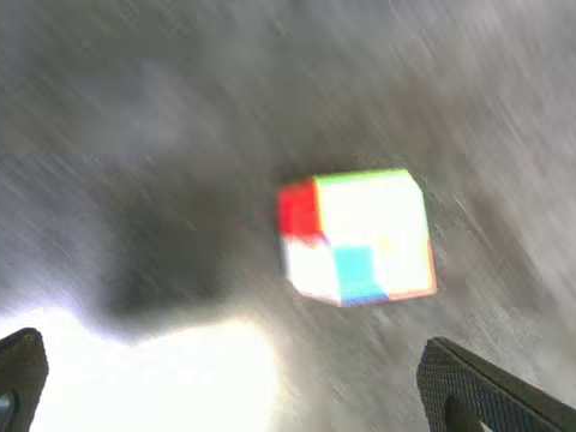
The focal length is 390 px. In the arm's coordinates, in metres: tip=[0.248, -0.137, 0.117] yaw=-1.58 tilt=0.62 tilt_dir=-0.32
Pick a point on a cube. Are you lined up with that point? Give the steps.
Cube: pixel (358, 235)
Spot straight below the gripper: (189, 294)
Gap right in the image ~ 0.071 m
Gap up in the image ~ 0.032 m
Image right, in the arm's axes = (cos(yaw), sin(yaw)) = (cos(-1.58), sin(-1.58)) = (-0.009, -1.000)
Image up, in the arm's axes = (-sin(yaw), cos(yaw)) = (1.000, -0.009)
Move = gap right * image right + gap up * image up = 0.071 * (-0.009, -1.000) + 0.032 * (1.000, -0.009) = (0.031, -0.071) m
New position = tip + move = (0.248, -0.137) + (0.031, -0.071) = (0.279, -0.208) m
Length of the move = sqrt(0.031**2 + (-0.071)**2) = 0.077 m
Lined up (within 0.02 m)? 0.077 >= 0.02, so no
